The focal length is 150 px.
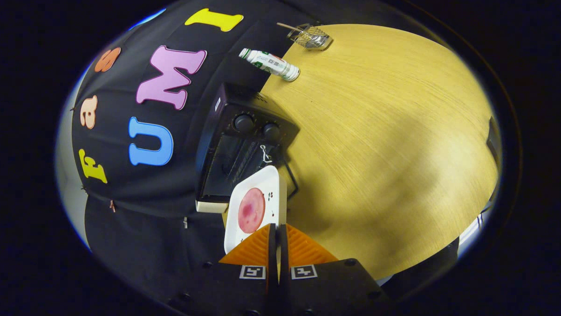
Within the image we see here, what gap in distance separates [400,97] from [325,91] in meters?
0.185

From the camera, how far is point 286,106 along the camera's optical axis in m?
0.445

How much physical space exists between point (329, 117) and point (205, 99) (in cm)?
63.0

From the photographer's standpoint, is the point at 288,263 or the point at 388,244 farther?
the point at 388,244

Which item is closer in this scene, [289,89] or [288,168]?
[288,168]

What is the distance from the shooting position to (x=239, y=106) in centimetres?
26.3

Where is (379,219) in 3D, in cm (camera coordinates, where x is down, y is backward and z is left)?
(10.3, -17.7, -14.8)

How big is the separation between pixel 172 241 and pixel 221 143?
882 millimetres

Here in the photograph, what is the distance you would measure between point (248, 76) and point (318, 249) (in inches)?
31.54

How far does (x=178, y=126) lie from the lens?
66.0 centimetres

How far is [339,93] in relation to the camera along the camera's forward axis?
28.4cm

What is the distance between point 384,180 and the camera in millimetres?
187

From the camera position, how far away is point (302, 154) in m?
0.354

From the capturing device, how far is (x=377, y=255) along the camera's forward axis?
0.497 ft

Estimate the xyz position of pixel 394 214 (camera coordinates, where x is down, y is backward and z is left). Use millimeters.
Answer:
(90, -158, -164)

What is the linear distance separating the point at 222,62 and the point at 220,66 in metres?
0.030

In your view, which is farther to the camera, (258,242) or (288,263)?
(258,242)

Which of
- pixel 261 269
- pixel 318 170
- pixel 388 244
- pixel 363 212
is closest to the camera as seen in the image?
pixel 261 269

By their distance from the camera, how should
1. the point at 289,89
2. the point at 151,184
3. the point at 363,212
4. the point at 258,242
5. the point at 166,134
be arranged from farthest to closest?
the point at 151,184 → the point at 166,134 → the point at 289,89 → the point at 363,212 → the point at 258,242

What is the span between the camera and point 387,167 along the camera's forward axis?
18.7 centimetres

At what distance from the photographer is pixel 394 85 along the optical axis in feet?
0.584

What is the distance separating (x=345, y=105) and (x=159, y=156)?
0.952 metres

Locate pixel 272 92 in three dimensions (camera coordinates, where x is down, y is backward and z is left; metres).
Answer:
(-0.295, -0.546, 0.032)
